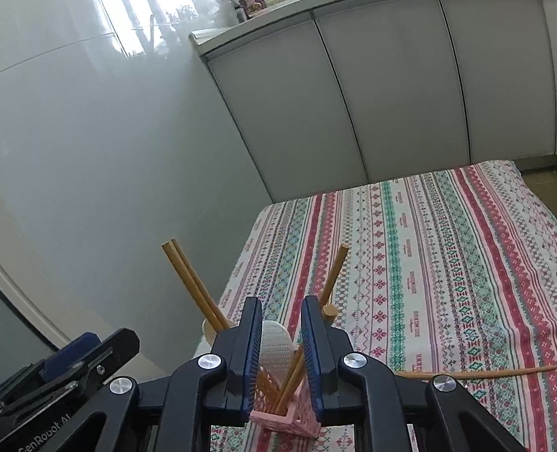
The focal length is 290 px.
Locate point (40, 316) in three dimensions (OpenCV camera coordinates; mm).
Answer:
(-293, 109, 260)

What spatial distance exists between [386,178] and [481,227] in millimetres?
667

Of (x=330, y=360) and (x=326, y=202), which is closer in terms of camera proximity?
(x=330, y=360)

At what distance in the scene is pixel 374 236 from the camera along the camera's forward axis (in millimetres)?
492

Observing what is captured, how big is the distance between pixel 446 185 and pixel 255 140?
2.414ft

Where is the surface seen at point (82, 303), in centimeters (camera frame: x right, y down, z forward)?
(-26.8, 10.4, 32.6)

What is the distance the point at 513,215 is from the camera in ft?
1.236

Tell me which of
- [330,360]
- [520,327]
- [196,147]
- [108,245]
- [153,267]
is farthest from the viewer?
[196,147]

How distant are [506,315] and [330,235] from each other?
339mm

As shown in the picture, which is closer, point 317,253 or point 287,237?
point 317,253

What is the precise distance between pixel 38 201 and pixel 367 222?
0.597 metres

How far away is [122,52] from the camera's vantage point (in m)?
0.567

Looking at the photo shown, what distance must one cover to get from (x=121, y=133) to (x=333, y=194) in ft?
1.637

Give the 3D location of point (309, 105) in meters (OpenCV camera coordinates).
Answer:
(0.103, -0.409, 0.935)

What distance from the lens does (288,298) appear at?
1.504ft

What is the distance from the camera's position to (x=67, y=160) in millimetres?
440

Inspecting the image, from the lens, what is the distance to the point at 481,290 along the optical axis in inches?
12.54

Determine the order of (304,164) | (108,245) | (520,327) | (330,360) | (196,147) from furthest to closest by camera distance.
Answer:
(304,164), (196,147), (108,245), (520,327), (330,360)

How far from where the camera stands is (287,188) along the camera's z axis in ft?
3.858

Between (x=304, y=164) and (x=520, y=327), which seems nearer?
(x=520, y=327)

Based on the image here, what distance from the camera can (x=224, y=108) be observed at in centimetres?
98.4

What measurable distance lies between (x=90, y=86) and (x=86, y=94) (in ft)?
0.080

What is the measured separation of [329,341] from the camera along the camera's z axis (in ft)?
0.289
